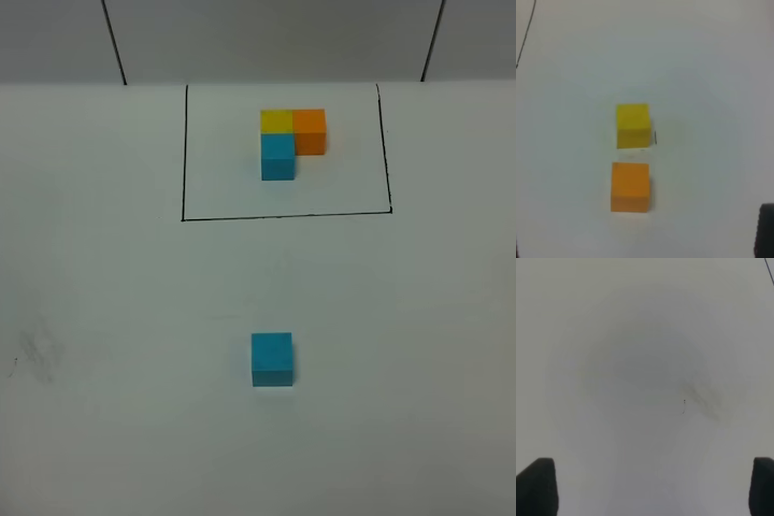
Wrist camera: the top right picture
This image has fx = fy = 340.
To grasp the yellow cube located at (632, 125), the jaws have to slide right.
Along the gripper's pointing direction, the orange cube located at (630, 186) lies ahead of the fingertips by 8 in.
